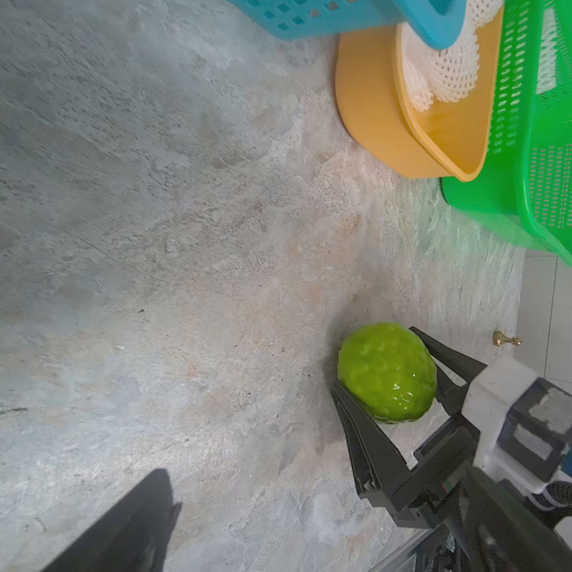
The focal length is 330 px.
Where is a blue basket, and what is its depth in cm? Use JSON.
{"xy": [298, 6], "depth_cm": 17.1}
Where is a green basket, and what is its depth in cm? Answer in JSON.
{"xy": [526, 196], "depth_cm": 30.2}
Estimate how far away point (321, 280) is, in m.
0.26
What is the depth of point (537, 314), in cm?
68.4
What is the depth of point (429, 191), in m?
0.37
